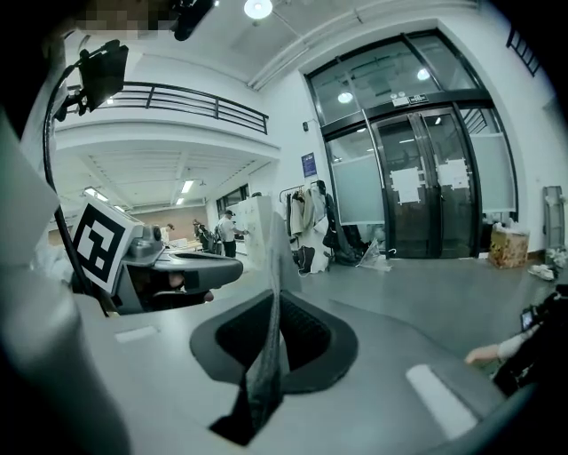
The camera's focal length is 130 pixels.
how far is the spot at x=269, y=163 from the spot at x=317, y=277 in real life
About 9.3 feet
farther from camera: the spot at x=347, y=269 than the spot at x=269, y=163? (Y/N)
N
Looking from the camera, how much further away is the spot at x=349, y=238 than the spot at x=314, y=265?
About 1.4 feet
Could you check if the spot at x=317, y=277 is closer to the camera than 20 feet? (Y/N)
Y
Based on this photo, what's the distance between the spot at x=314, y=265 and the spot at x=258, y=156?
About 8.2 feet
